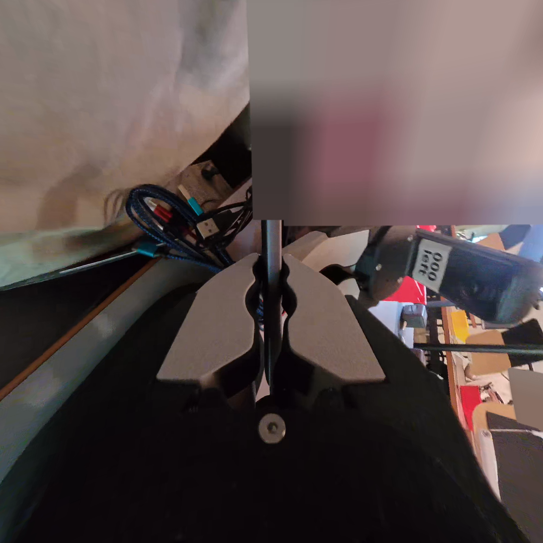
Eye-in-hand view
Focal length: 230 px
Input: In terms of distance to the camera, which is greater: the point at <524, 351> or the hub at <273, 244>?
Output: The point at <524, 351>.
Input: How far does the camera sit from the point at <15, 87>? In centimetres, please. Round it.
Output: 8 centimetres.
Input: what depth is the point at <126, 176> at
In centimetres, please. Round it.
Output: 15 centimetres.
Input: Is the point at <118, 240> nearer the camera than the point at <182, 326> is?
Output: No.
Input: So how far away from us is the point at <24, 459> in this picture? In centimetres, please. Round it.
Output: 11 centimetres.
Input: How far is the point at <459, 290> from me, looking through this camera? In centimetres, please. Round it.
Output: 17 centimetres.
